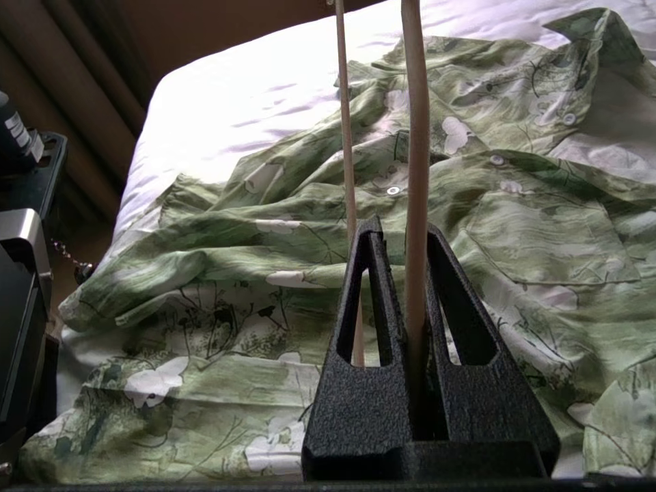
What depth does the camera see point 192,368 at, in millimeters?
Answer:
Depth: 341 millimeters.
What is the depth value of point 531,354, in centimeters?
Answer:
Around 26.0 centimeters.
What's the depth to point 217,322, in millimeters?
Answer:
Estimated at 371 millimeters.
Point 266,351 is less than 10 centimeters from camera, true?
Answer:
nope
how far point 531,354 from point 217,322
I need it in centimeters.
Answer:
Straight line: 24.3 centimeters.
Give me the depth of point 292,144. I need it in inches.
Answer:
Point 292,144 sits about 18.0 inches away.
